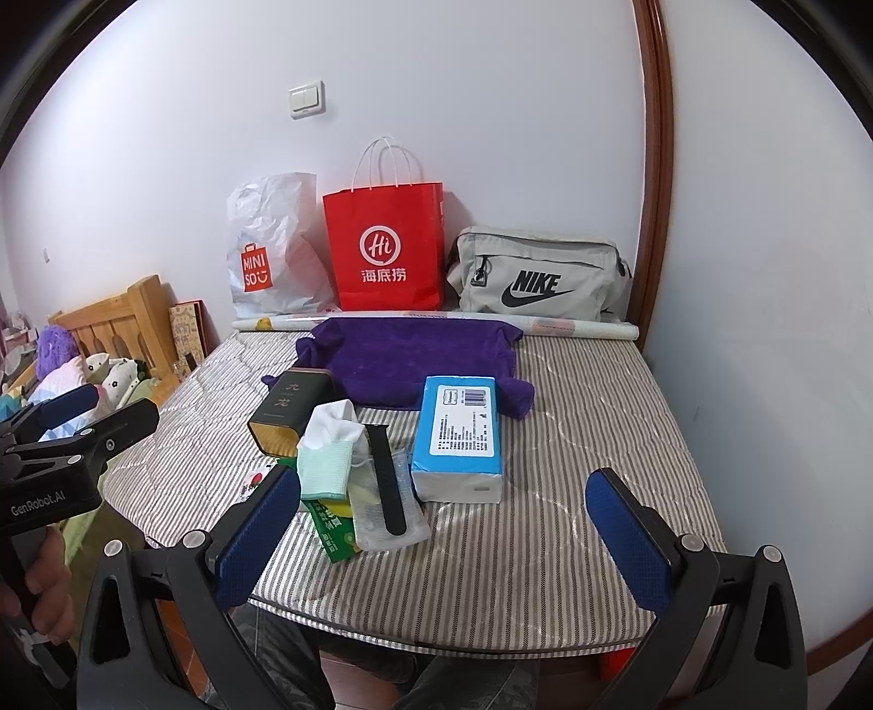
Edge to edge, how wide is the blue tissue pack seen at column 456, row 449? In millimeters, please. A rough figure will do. 89
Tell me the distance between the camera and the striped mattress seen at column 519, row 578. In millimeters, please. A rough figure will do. 274
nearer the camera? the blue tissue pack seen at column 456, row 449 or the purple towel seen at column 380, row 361 blue tissue pack
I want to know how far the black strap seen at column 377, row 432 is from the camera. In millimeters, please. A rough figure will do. 370
